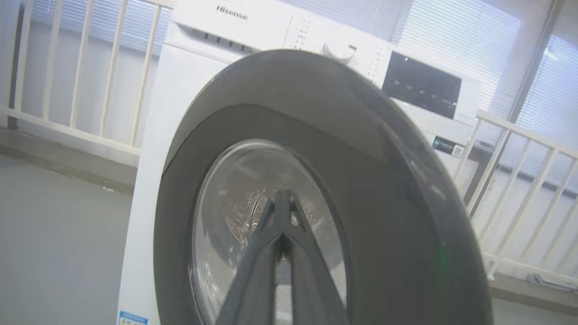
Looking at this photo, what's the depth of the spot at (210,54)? roughly 371 millimeters
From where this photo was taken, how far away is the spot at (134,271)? roughly 448 millimeters
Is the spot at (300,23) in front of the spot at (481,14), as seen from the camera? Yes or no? yes
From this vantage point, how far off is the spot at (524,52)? roughly 1004 millimeters
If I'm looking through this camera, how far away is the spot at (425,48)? roughly 1002 millimeters
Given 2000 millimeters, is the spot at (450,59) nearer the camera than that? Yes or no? yes
